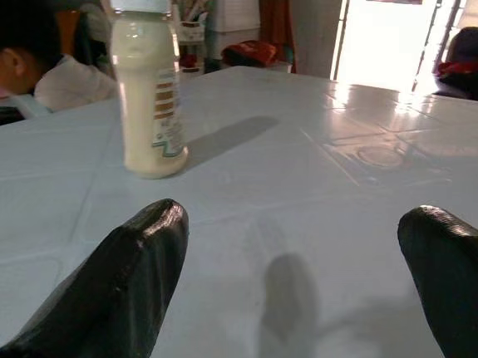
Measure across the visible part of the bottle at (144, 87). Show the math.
Real span ~ 3.9 cm
Edge pixels: (119, 90), (177, 85)
Apparent span = sqrt((177 - 119)**2 + (90 - 85)**2) = 58 px
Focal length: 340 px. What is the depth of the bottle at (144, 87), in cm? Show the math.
Distance = focal length * real span / apparent span = 340 * 3.9 / 58 = 22.9 cm
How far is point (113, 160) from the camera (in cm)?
29.1
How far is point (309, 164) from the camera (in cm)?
32.1
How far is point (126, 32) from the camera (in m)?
0.214
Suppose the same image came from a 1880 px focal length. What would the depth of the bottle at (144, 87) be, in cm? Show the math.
Distance = focal length * real span / apparent span = 1880 * 3.9 / 58 = 126.4 cm
